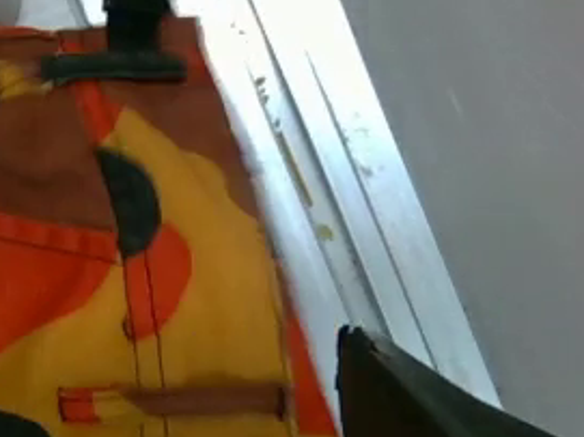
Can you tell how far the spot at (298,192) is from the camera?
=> Close to 10.8in.
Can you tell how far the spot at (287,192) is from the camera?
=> Close to 10.8in.
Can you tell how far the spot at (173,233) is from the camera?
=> Close to 10.0in.
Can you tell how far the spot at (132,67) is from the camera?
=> Close to 9.9in.
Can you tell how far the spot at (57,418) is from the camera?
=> Close to 9.7in.
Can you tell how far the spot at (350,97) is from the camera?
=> Close to 10.7in.
